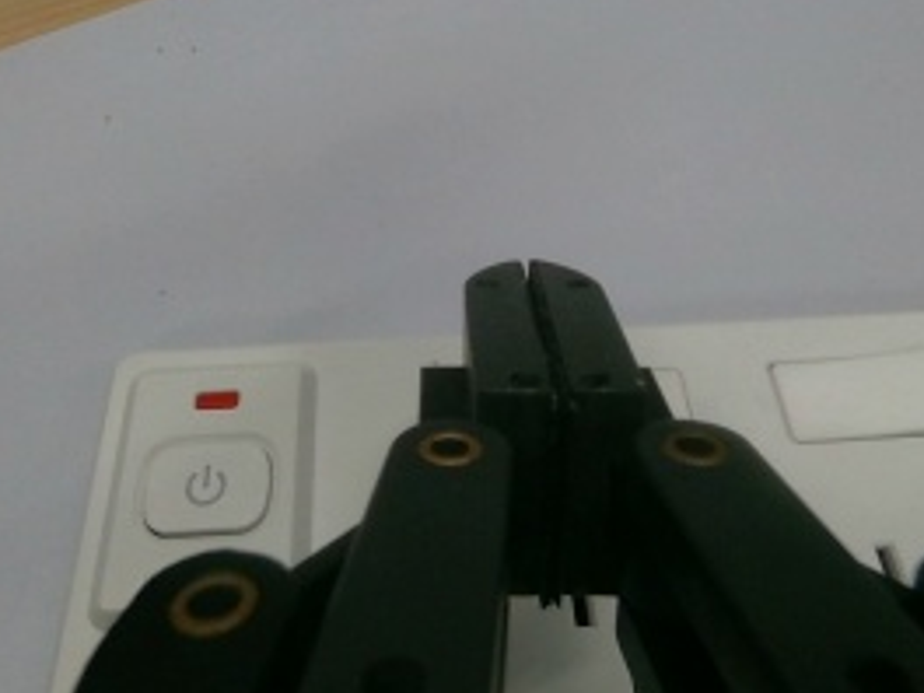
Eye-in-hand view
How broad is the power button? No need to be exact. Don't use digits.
eighteen millimetres
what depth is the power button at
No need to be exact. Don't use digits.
one hundred nine millimetres
